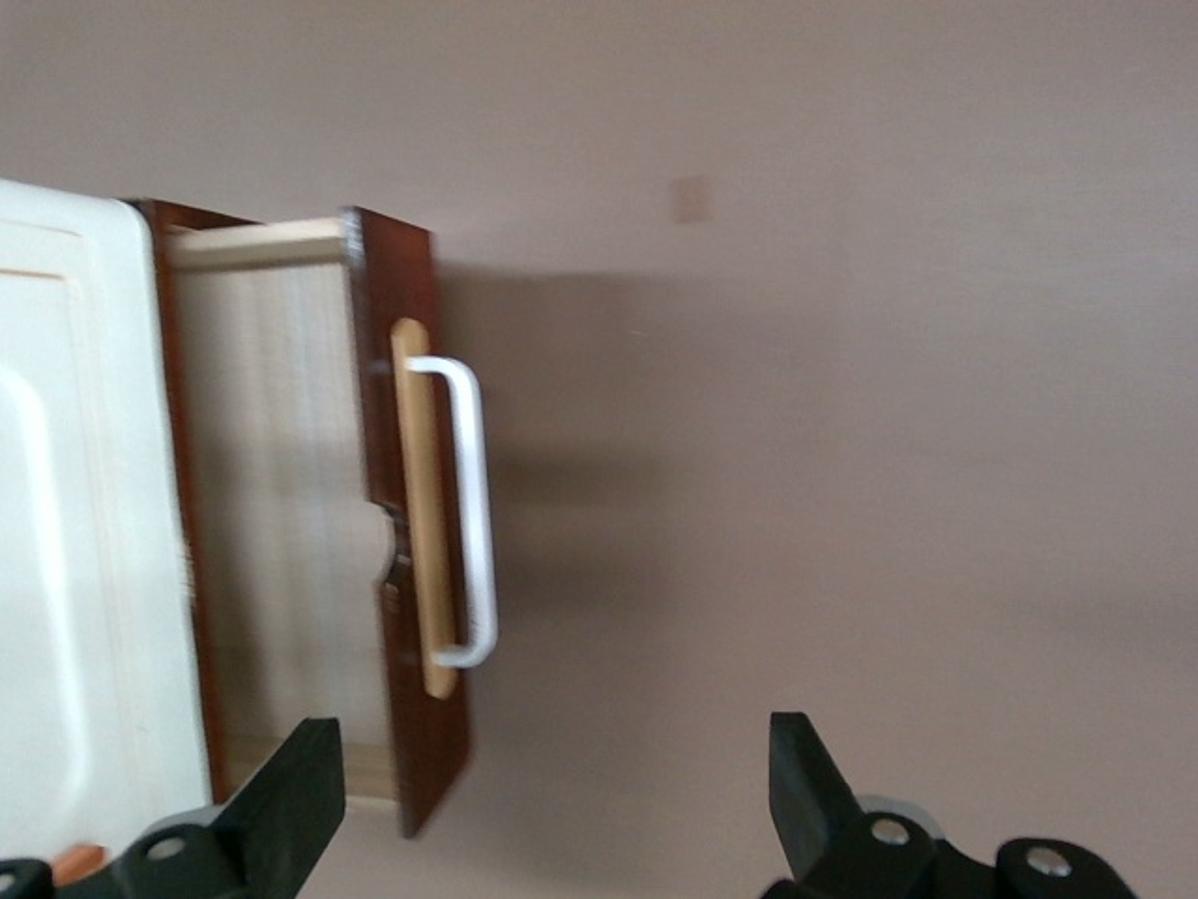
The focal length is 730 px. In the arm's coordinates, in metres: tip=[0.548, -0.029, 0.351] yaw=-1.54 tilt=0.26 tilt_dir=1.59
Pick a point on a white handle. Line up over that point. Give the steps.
White handle: pixel (463, 384)
Spot straight below the gripper: (713, 455)
Offset right in the picture: about -0.118 m
Offset up in the picture: about 0.056 m
Picture right, in the arm's axes = (cos(yaw), sin(yaw)) = (cos(-1.54), sin(-1.54)) = (0.031, -1.000)
Picture up, in the arm's axes = (-sin(yaw), cos(yaw)) = (1.000, 0.031)
Move = offset right * picture right + offset up * picture up = -0.118 * (0.031, -1.000) + 0.056 * (1.000, 0.031) = (0.052, 0.120) m
Goal = tip + move = (0.548, -0.029) + (0.052, 0.120) = (0.600, 0.091) m
Distance to move = sqrt(0.052^2 + 0.120^2) = 0.131 m
Lined up before moving (within 0.02 m)? 0.131 >= 0.02, so no
